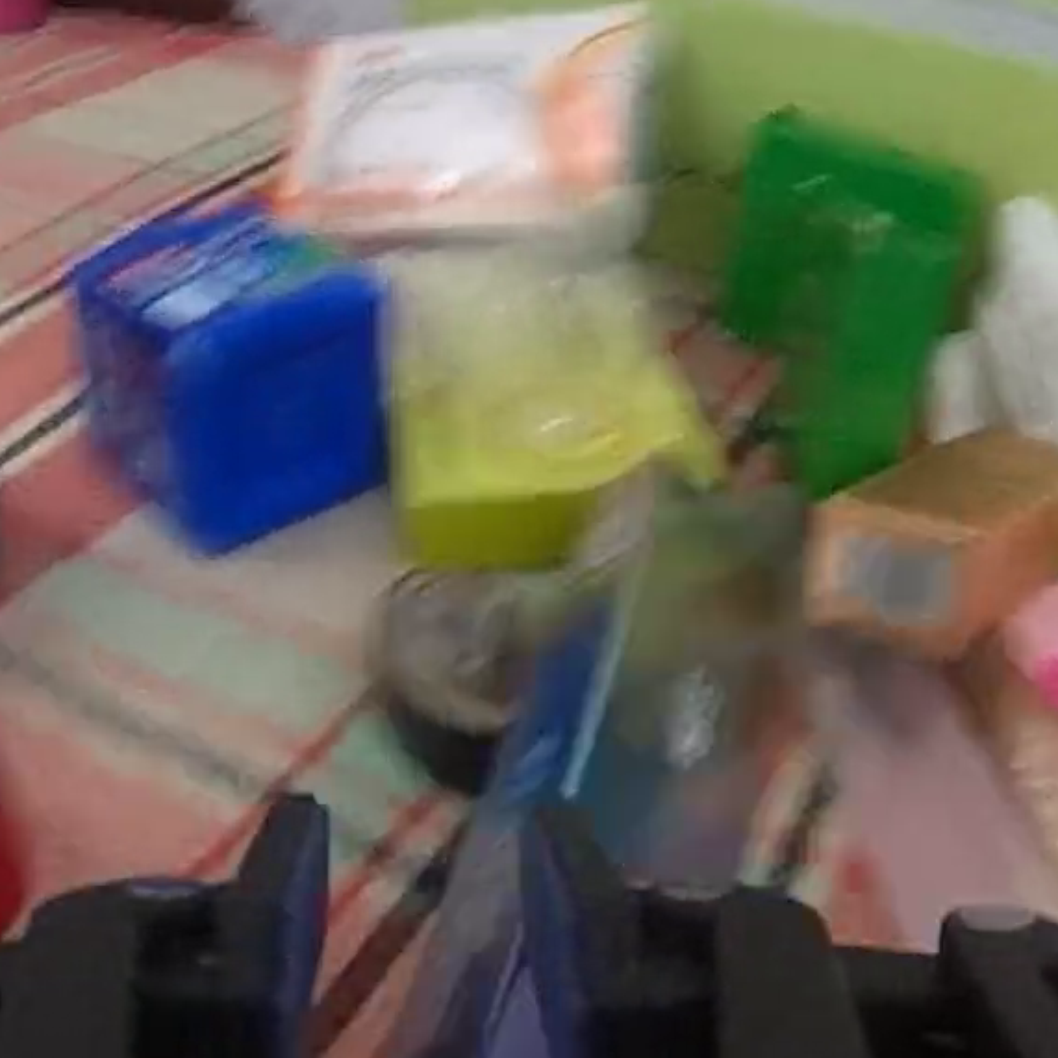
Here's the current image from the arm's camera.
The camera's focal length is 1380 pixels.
need width of the blue case at <226, 341>
6.7cm
How far are the blue case at <226, 341> and the green box at <1029, 75> from each other?
21.3cm
From the camera, how far is the blue case at <226, 341>?
27.1cm
